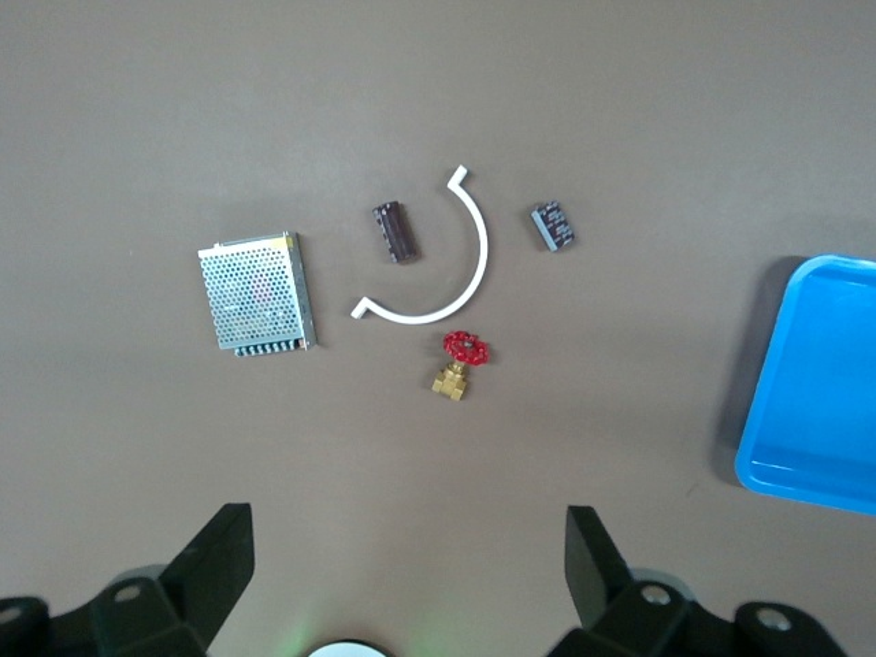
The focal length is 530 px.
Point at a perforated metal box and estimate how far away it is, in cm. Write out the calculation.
Pixel: (253, 277)
Opposite edges: (247, 240), (267, 351)
Size in the image = √((267 − 247)² + (351 − 240)²) = 113 px
Physical size ≈ 12.3 cm
Depth = focal length × physical size ÷ size in the image = 530 × 12.3 ÷ 113 = 57.7 cm
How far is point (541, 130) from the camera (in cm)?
55.5
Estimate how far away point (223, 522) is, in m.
0.135
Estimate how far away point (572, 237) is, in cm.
56.3
